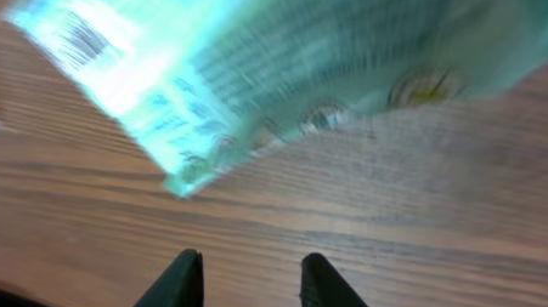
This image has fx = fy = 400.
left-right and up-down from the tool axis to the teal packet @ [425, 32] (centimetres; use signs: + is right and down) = +4.0, -5.3
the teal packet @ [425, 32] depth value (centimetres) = 9.3
